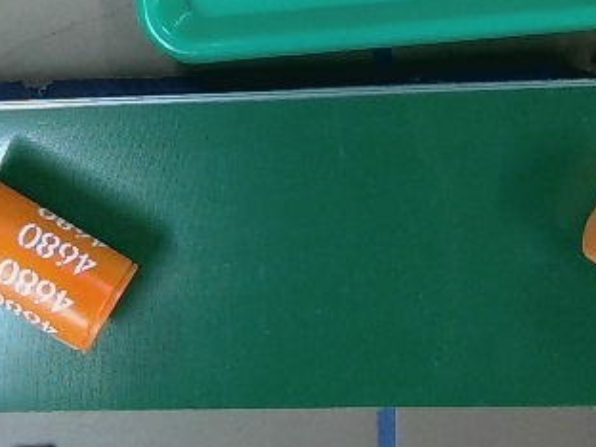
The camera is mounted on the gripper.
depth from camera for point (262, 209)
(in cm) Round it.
40 centimeters
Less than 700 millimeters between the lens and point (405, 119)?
yep
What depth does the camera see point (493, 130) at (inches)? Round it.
15 inches
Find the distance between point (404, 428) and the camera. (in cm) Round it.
51 centimeters
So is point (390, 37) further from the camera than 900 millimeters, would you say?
nope
